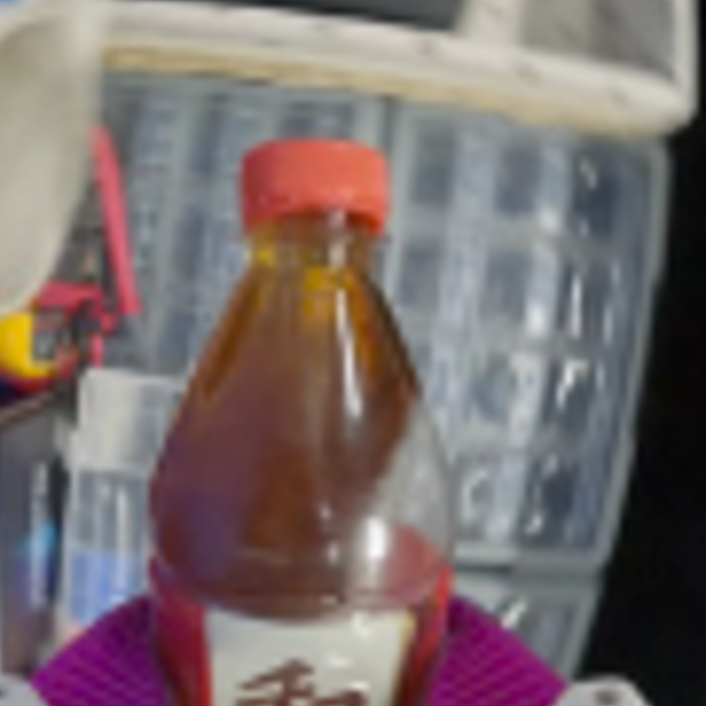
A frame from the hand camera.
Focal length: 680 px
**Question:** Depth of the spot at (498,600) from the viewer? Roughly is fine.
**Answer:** That's 41 centimeters.

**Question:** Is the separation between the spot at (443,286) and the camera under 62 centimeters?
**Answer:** yes

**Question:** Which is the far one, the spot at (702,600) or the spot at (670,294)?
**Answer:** The spot at (670,294) sits farther back.

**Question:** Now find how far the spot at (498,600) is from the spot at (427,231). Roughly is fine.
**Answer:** Somewhere around 23 centimeters.

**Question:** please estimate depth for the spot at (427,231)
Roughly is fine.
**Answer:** Approximately 40 centimeters.

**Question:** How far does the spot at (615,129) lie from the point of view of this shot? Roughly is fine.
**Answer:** I'd say 37 centimeters.

